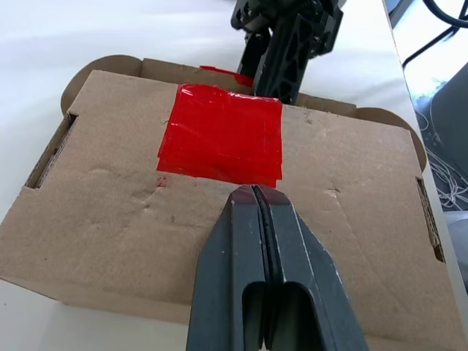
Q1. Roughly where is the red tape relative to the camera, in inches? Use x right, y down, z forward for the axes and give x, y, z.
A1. -0.2, -0.7, 4.6

